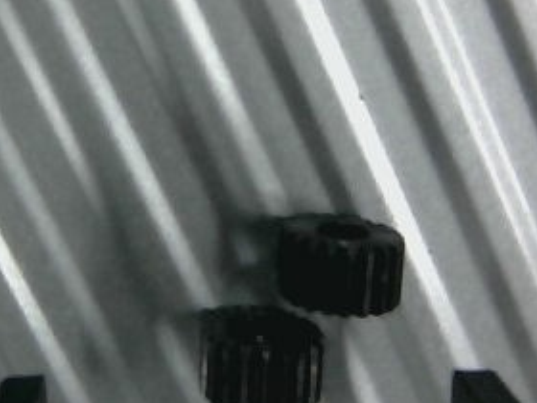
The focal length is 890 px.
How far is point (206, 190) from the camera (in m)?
0.166
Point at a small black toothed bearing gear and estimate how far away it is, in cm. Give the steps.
Position in the image: (340, 261)
Endpoints: (277, 265), (401, 265)
Size in pixels = 401 - 277 = 124 px
Physical size ~ 2.1 cm
Depth = focal length * physical size / size in pixels = 890 * 2.1 / 124 = 15.1 cm
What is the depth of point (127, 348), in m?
0.169
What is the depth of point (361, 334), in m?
0.172
